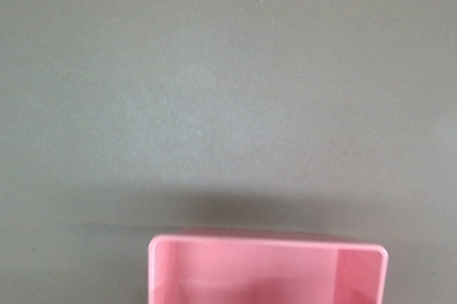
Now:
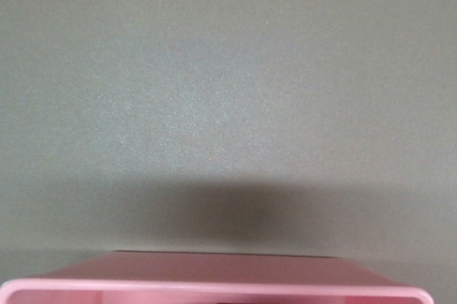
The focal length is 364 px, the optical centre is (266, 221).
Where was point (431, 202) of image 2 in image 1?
[394, 198]
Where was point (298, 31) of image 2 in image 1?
[307, 85]
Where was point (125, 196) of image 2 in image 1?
[191, 191]
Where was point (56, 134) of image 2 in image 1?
[149, 149]
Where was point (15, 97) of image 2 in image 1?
[124, 126]
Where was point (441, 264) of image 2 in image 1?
[401, 241]
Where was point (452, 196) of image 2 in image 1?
[409, 195]
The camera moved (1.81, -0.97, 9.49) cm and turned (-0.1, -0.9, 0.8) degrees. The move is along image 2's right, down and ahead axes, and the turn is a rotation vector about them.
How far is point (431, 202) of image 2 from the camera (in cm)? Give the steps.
Same point in image 1: (394, 198)
Lens distortion: small
With the camera's turn undone = (394, 198) rotated by (0.1, 0.9, -0.8) degrees = (400, 195)
Shift in x = 400 − 431 = -31 px
Pixels from centre = 400 − 266 = 134 px
Depth = (focal length × move right − pixels from centre × move ahead) / shift = (364 × 1.81 − 134 × 9.49) / (-31) = (658.84 − 1271.66) / (-31) = -612.82 / (-31) = 19.8 cm
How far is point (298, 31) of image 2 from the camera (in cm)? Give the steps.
Same point in image 1: (307, 85)
Lens distortion: small
With the camera's turn undone = (307, 85) rotated by (0.1, 0.9, -0.8) degrees = (311, 83)
Shift in y = 83 − 31 = 52 px
Pixels from centre = 83 − 221 = -138 px
Depth = (focal length × move down − pixels from centre × move ahead) / shift = (364 × (-0.97) − (-138) × 9.49) / 52 = (-353.08 − (-1309.62)) / 52 = 956.54 / 52 = 18.4 cm
